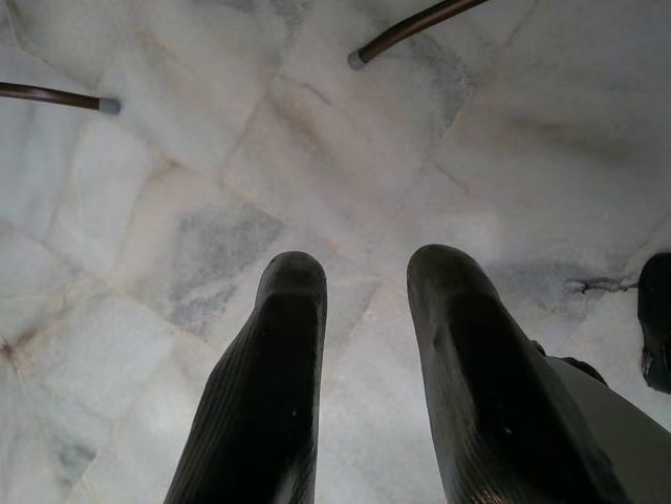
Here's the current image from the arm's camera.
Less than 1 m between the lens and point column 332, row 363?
yes
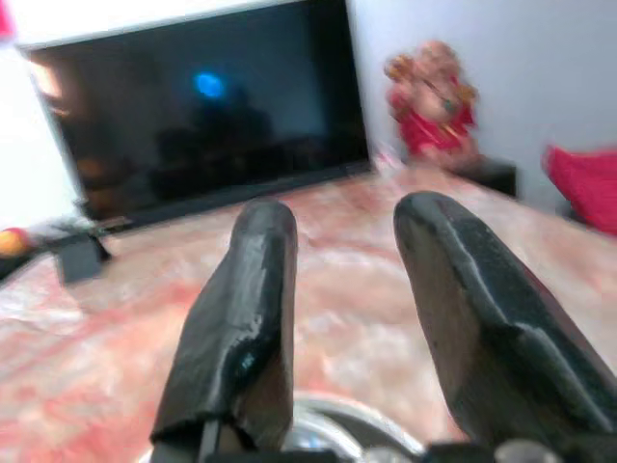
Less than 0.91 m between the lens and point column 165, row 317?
yes
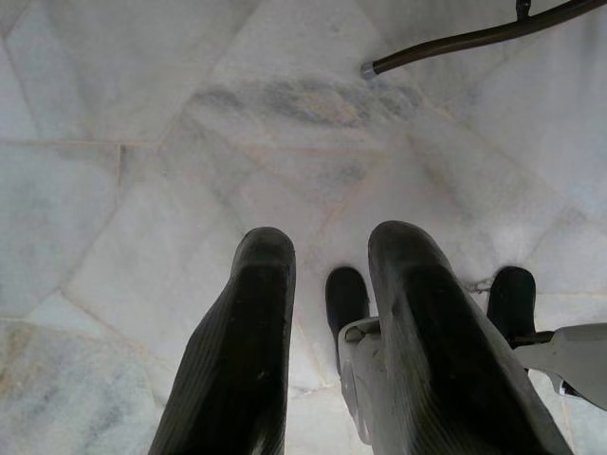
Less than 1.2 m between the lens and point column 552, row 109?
yes
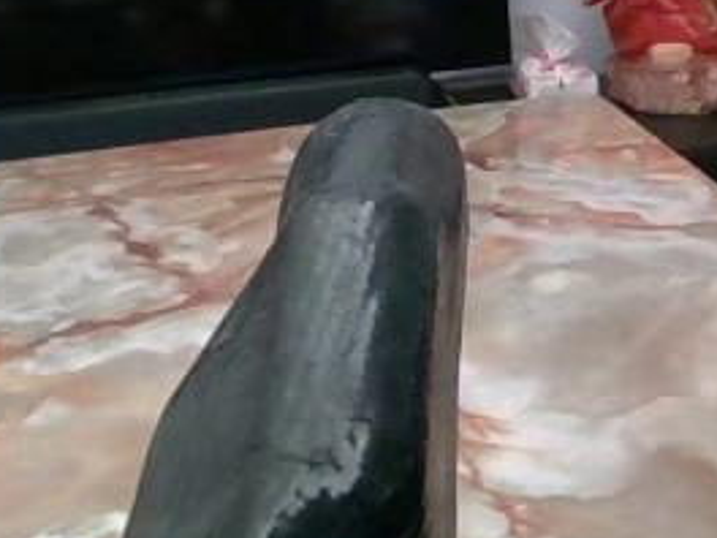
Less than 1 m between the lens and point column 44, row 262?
yes
